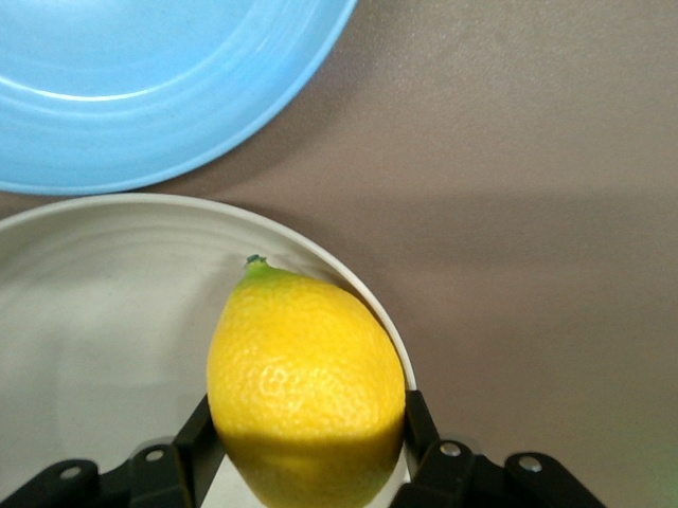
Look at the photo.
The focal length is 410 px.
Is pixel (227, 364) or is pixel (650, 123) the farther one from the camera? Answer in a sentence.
Pixel (650, 123) is the farther one.

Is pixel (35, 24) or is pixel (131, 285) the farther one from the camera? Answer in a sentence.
Pixel (131, 285) is the farther one.

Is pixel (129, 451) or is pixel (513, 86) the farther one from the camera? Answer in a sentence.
Pixel (129, 451) is the farther one.

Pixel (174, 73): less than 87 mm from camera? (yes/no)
No.

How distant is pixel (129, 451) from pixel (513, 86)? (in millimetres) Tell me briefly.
Approximately 223 mm.

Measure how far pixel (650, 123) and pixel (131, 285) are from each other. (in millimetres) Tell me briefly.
approx 218 mm

